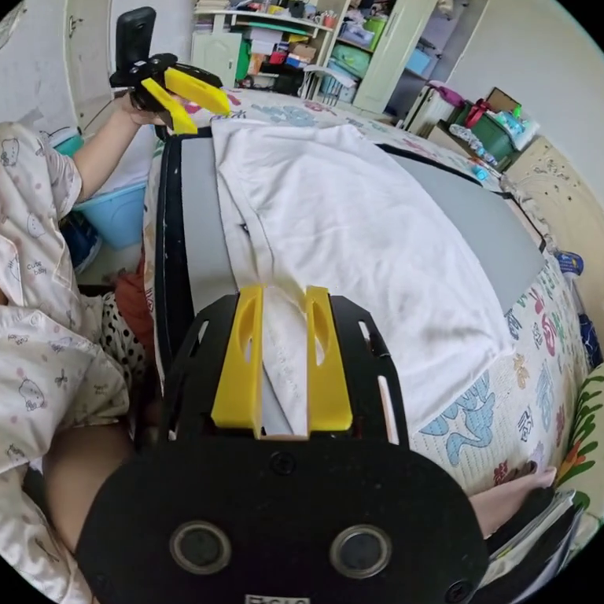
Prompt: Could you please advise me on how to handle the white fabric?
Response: Grip an edge and lift gently.

Prompt: how far away is the point at (424, 293) from the grey board @ (195, 225)
Report lengths in cm. No need to be exact. Digits only.
Response: 36

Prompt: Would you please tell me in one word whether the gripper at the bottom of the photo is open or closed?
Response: Open

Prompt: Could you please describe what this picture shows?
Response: A person in patterned, light-coloured clothing sits beside a bed in a cluttered room, where a white garment lies on a grey board and two grippers with yellow fingers are in view.

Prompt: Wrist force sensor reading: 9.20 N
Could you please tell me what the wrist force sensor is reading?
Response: The wrist force sensor is reading 9.20 N.

